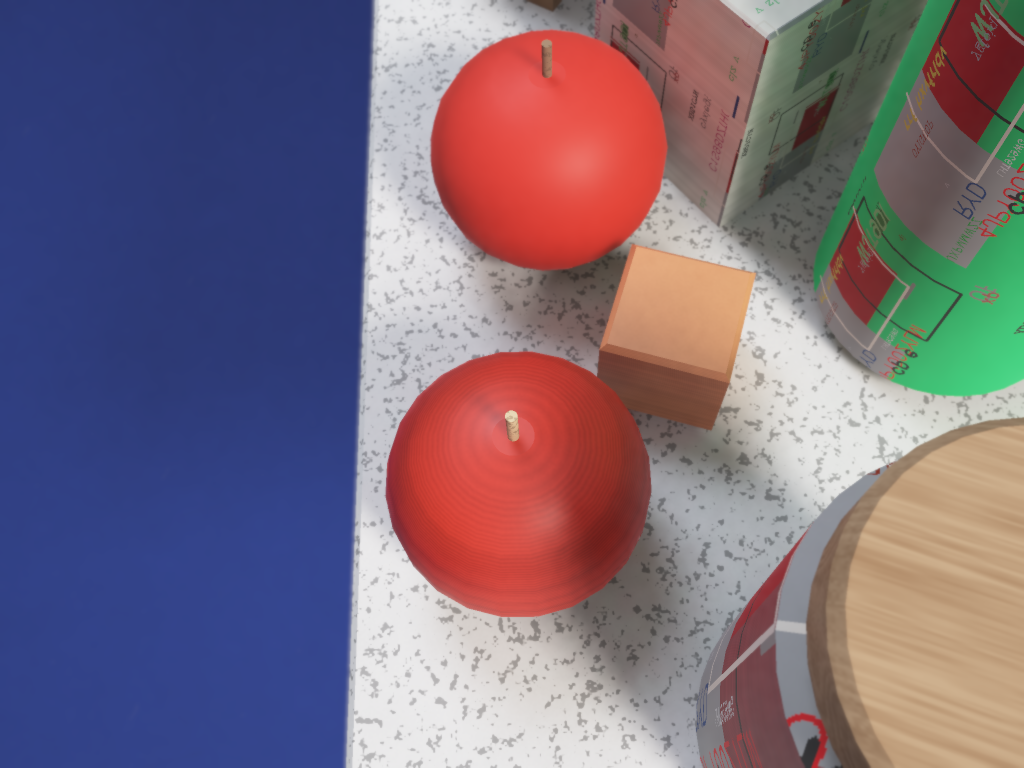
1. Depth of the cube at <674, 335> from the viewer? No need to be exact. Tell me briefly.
Estimated at 234 mm.
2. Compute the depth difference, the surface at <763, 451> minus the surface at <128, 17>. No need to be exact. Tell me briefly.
Roughly -1101 mm.
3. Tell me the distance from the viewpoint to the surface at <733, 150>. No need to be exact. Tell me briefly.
Somewhere near 255 mm.
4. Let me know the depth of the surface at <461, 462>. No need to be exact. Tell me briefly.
Estimated at 197 mm.
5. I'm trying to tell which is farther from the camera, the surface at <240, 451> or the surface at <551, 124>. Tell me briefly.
Farther: the surface at <240, 451>
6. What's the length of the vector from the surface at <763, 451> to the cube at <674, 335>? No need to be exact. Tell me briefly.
46 mm or so.
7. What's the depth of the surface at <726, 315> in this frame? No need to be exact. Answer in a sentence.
It's roughly 235 mm from the lens.
